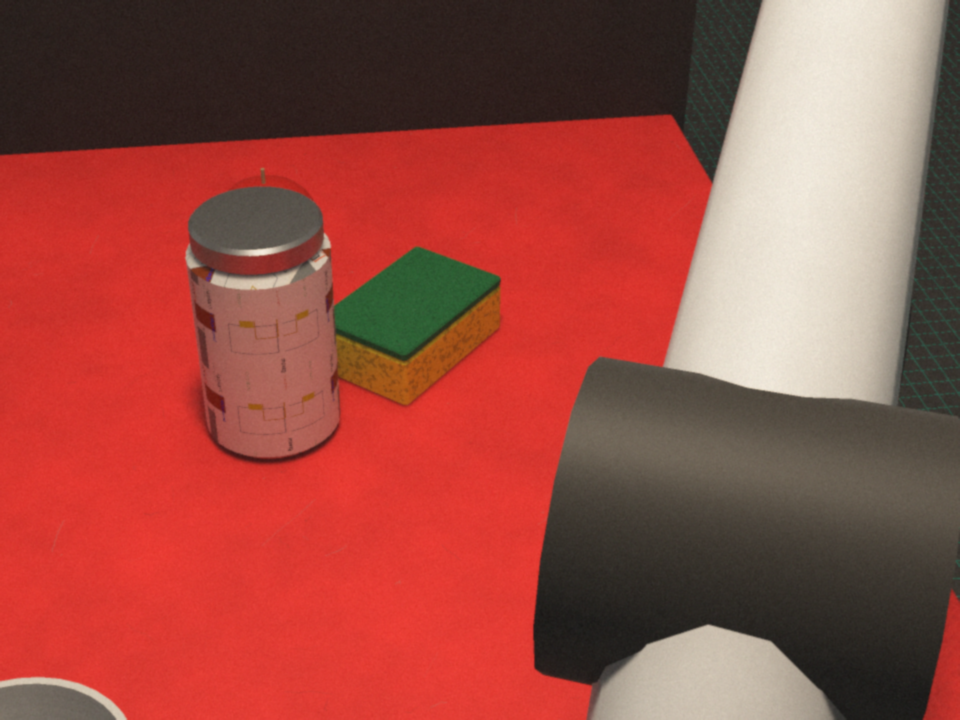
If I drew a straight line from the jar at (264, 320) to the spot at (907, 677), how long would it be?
Going straight from the jar at (264, 320) to the spot at (907, 677) covers 18.1 in.

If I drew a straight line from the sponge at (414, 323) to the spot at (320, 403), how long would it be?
Going straight from the sponge at (414, 323) to the spot at (320, 403) covers 3.3 in.

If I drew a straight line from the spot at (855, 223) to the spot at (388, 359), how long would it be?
Going straight from the spot at (855, 223) to the spot at (388, 359) covers 17.2 in.

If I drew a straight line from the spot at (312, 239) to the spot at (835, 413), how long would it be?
Going straight from the spot at (312, 239) to the spot at (835, 413) covers 16.4 in.

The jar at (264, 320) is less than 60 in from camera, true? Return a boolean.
True

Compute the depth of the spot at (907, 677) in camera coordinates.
The spot at (907, 677) is at a depth of 12.7 in.

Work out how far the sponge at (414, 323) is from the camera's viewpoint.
In this image, the depth of the sponge at (414, 323) is roughly 32.5 in.

